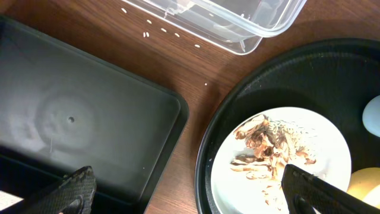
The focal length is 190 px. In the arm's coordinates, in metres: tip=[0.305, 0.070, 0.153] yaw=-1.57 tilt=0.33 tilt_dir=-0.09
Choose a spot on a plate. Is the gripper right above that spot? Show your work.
Plate: pixel (332, 148)
Spot straight below the gripper: (186, 118)
Offset right in the picture ~ 0.198 m
Offset up in the picture ~ -0.040 m
Picture right, in the arm's axes = (cos(yaw), sin(yaw)) = (cos(-1.57), sin(-1.57)) = (0.001, -1.000)
Picture up, in the arm's axes = (-sin(yaw), cos(yaw)) = (1.000, 0.001)
Move = offset right * picture right + offset up * picture up = 0.198 * (0.001, -1.000) + (-0.040) * (1.000, 0.001) = (-0.040, -0.198) m
New position = tip + move = (0.305, 0.070) + (-0.040, -0.198) = (0.265, -0.128) m
Length of the move = sqrt((-0.040)**2 + (-0.198)**2) = 0.202 m
Lined up (within 0.02 m)? 0.202 >= 0.02, so no
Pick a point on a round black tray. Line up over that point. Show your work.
Round black tray: pixel (238, 94)
Spot straight below the gripper: (186, 118)
Offset right in the picture ~ 0.066 m
Offset up in the picture ~ 0.031 m
Picture right, in the arm's axes = (cos(yaw), sin(yaw)) = (cos(-1.57), sin(-1.57)) = (0.001, -1.000)
Picture up, in the arm's axes = (-sin(yaw), cos(yaw)) = (1.000, 0.001)
Move = offset right * picture right + offset up * picture up = 0.066 * (0.001, -1.000) + 0.031 * (1.000, 0.001) = (0.031, -0.066) m
New position = tip + move = (0.305, 0.070) + (0.031, -0.066) = (0.336, 0.004) m
Length of the move = sqrt(0.031**2 + (-0.066)**2) = 0.073 m
Lined up before moving (within 0.02 m)? 0.073 >= 0.02, so no
